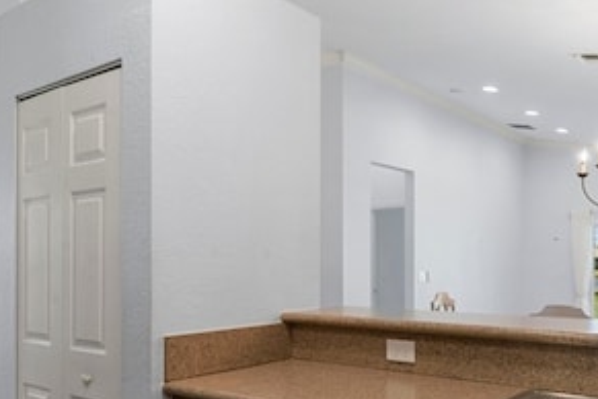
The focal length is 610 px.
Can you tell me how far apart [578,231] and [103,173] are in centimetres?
735

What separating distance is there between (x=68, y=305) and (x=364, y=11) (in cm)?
273

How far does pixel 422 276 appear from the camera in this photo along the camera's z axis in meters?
5.99

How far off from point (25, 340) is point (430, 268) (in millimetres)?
4363

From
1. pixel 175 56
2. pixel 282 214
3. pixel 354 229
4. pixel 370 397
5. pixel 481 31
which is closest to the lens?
pixel 370 397

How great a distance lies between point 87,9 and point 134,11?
313 millimetres

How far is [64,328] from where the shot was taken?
2369 millimetres

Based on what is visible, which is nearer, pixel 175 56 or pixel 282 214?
pixel 175 56

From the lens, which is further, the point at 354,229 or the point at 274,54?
the point at 354,229

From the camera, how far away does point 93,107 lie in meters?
2.34

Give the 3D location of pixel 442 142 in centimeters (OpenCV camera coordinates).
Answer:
(158, -60, 655)

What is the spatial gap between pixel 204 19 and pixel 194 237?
30.5 inches

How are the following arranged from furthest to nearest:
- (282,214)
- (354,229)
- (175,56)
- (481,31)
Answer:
(354,229) → (481,31) → (282,214) → (175,56)

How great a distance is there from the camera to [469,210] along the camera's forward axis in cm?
703

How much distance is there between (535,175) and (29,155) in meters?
7.37

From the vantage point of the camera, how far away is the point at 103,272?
2.22 meters

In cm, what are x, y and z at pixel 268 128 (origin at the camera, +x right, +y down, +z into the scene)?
(-11, -27, 251)

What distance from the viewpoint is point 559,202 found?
823cm

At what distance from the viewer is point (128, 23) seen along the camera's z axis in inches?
86.8

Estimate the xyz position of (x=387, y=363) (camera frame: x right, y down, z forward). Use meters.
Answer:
(0.34, 0.62, 2.25)

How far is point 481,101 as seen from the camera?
6.31 m

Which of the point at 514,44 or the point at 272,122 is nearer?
the point at 272,122

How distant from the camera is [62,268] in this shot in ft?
7.88
